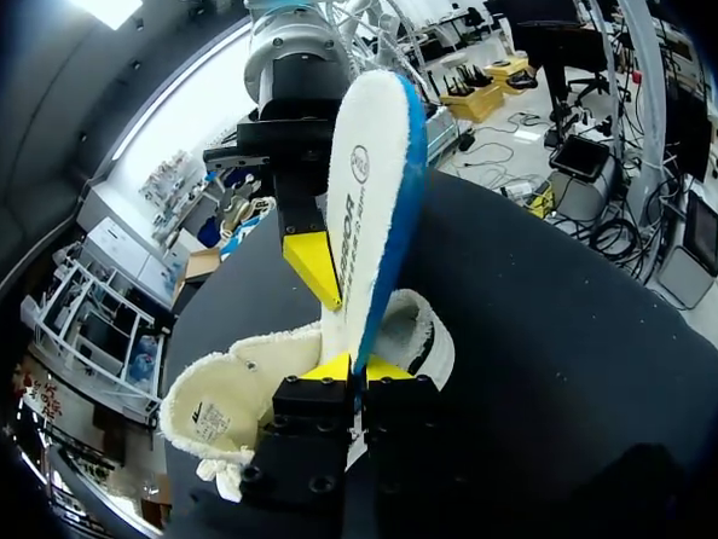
(1) Pick the farther one: the spot at (210, 157) or the spot at (194, 73). Answer in JSON.
Solution: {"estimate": "spot at (194, 73)"}
(2) I want to know how far the spot at (198, 256) is from the camera. [meters] Answer in JSON.
Solution: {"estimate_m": 1.33}
(3) For this image, determine the depth of the spot at (189, 206). [meters] Answer in JSON.
Solution: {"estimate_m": 3.50}
(4) In the actual world, the spot at (481, 91) is how far from the spot at (189, 206)? [meters] Answer in JSON.
Solution: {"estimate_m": 4.34}
(5) What is the distance between the camera and the spot at (478, 134)? [meters] Answer in JSON.
Solution: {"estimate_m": 1.57}
(6) From the camera, how far is the spot at (481, 91)? [meters] Answer in JSON.
Solution: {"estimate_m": 1.50}
(7) what is distance between the spot at (519, 197) and the spot at (210, 157)
[meters] Answer in JSON.
Solution: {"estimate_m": 1.34}
